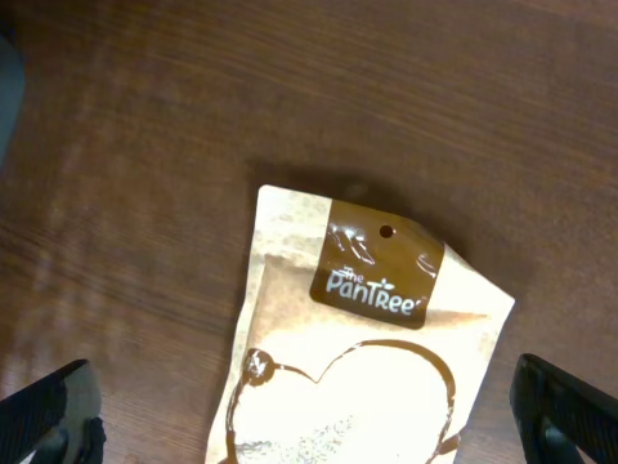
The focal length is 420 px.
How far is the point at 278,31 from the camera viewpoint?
280mm

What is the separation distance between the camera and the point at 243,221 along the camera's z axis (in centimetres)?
27.5

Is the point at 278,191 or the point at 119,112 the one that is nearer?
the point at 278,191

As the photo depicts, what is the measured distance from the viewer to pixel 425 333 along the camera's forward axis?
9.56 inches

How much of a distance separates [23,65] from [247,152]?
16.6cm

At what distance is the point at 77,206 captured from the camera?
278 millimetres

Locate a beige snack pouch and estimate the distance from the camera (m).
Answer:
[365,348], 0.247 m

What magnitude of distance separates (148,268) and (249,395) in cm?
10.5

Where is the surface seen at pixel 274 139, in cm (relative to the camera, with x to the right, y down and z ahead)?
(-2.3, -6.1, 27.7)

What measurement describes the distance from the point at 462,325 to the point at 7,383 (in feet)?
0.970

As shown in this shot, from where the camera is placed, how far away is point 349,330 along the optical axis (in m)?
0.248

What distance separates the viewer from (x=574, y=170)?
27.2cm

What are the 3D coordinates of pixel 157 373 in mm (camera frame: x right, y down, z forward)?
(-99, 93, 273)

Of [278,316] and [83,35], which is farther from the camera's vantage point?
[83,35]

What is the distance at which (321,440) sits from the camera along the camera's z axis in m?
0.256

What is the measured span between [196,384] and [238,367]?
0.033m

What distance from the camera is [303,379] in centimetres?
25.7
